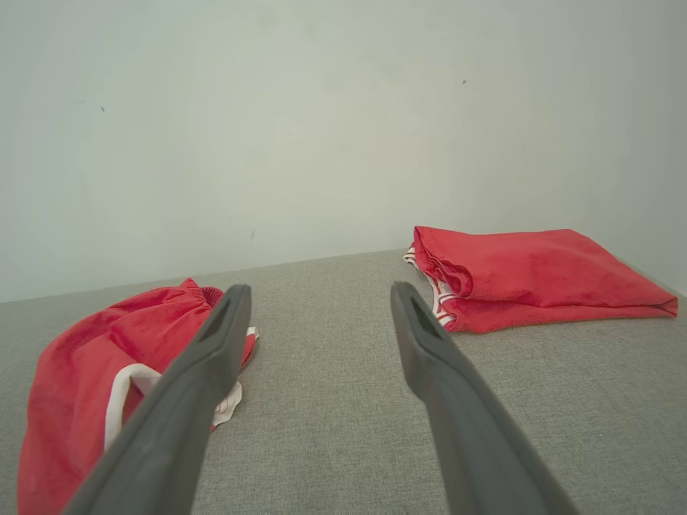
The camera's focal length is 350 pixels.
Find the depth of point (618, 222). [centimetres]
64.4 centimetres

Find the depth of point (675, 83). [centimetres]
56.5 centimetres

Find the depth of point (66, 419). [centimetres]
19.5 centimetres

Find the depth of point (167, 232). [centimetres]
62.2 centimetres

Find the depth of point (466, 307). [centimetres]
30.6 centimetres

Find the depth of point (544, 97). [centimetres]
56.7 centimetres

